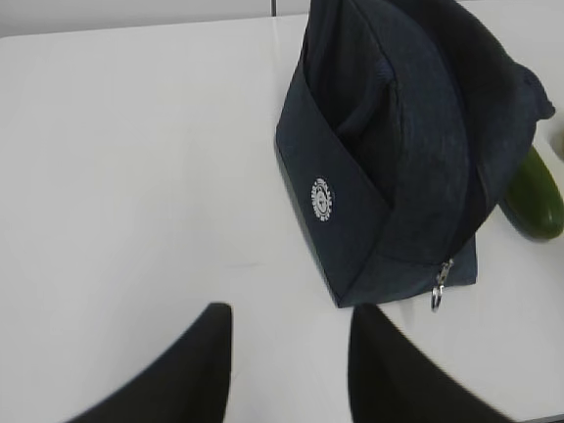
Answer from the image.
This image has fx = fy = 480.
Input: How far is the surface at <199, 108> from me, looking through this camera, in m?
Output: 0.548
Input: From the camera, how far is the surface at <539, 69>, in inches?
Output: 23.4
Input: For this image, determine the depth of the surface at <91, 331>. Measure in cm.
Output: 37.4
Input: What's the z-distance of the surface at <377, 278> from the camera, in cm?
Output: 33.2
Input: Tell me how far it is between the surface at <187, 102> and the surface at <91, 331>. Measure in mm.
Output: 285
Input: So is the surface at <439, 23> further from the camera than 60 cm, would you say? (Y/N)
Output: N
